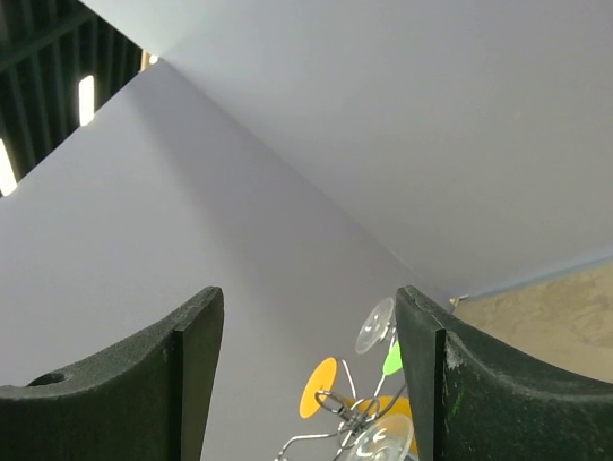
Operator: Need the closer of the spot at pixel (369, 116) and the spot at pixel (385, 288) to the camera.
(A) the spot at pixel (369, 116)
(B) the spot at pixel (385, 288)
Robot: A
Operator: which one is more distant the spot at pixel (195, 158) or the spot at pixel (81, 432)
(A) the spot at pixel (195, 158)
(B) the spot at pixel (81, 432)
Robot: A
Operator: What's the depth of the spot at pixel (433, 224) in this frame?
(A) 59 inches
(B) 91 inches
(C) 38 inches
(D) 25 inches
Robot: C
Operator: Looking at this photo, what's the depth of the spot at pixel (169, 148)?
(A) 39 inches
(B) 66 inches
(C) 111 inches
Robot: A
